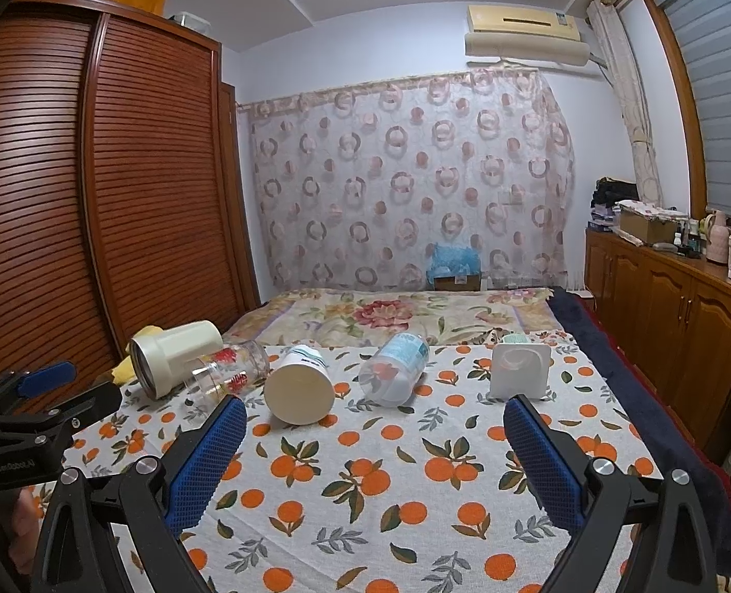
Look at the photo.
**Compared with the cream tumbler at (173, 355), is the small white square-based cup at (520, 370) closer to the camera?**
Yes

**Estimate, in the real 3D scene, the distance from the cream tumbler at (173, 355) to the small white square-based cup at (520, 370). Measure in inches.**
Approximately 16.8 in

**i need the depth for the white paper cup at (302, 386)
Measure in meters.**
Approximately 0.300 m

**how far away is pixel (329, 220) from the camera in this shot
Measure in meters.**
Approximately 2.262 m

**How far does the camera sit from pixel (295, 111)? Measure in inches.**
Approximately 80.8 in

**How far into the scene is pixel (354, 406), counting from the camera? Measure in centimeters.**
Approximately 33.4 cm

